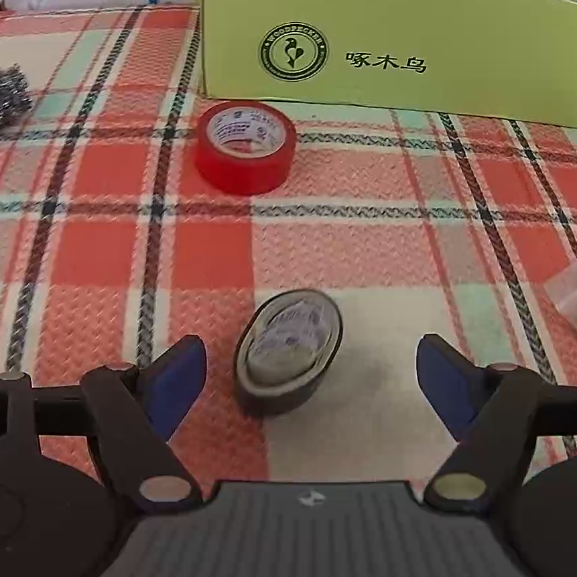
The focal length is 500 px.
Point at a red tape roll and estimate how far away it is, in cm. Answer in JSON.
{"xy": [244, 151], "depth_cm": 21.6}
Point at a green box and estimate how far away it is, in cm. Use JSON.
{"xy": [293, 27], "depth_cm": 23.6}
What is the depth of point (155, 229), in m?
0.204
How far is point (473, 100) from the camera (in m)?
0.283
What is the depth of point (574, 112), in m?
0.294
